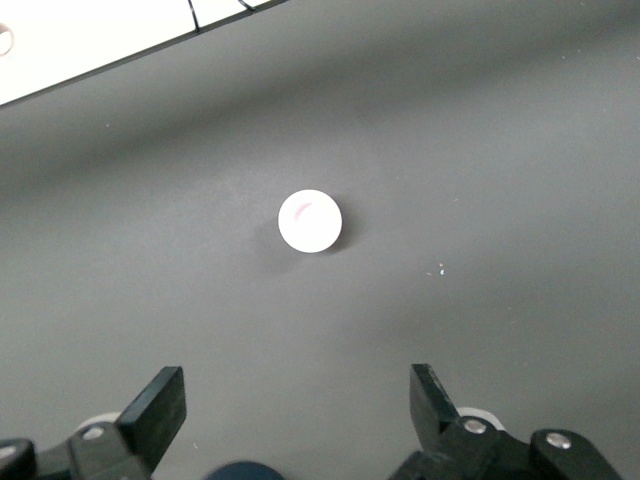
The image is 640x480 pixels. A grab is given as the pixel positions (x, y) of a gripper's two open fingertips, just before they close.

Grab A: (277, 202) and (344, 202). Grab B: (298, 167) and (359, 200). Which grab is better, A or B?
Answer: A

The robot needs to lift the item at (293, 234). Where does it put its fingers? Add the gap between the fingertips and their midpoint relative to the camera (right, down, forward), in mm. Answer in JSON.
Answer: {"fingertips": [[308, 254], [314, 186]], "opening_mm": 90, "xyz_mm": [-16, -31, 514]}

